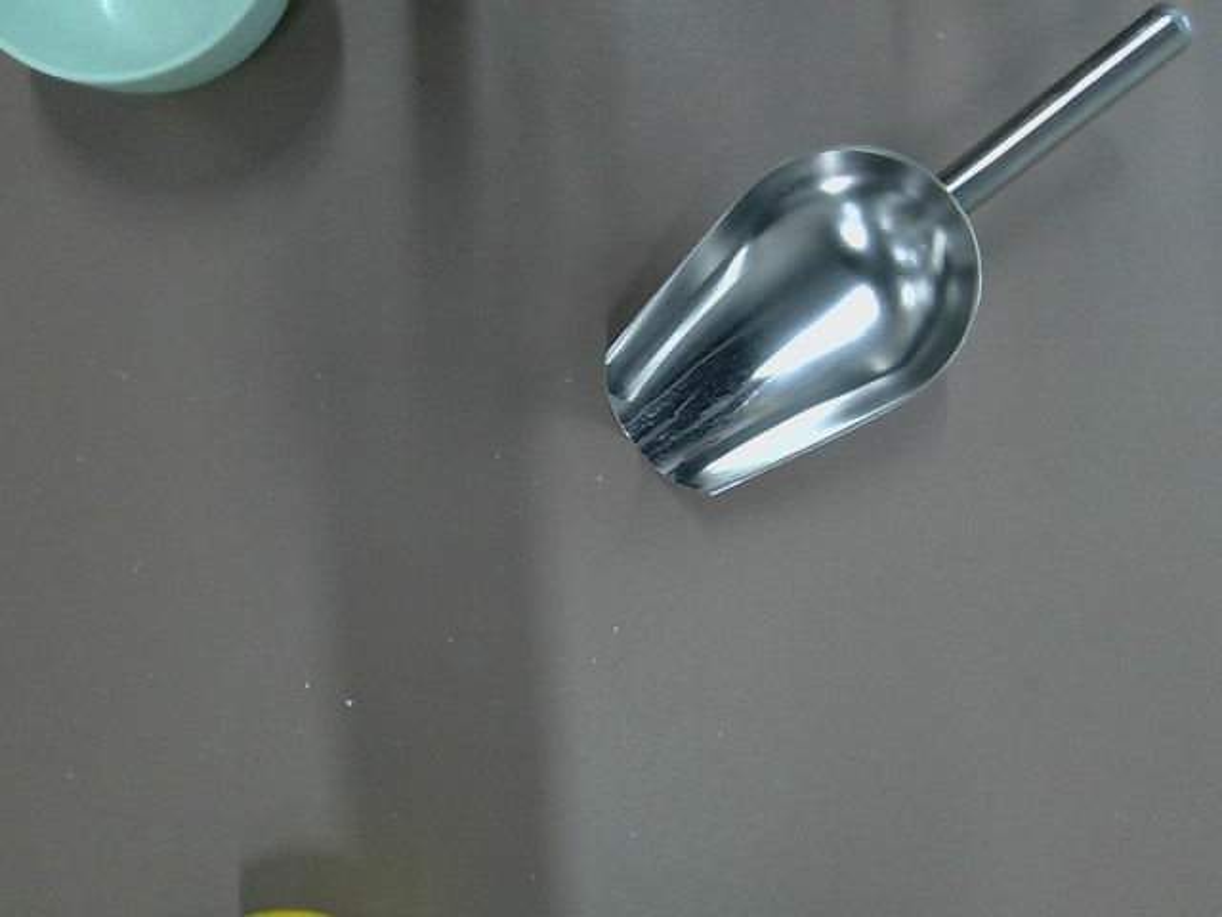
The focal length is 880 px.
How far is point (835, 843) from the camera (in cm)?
37.3
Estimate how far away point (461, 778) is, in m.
0.378
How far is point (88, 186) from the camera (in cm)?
37.5
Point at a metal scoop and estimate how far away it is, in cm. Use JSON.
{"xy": [802, 318], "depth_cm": 33.9}
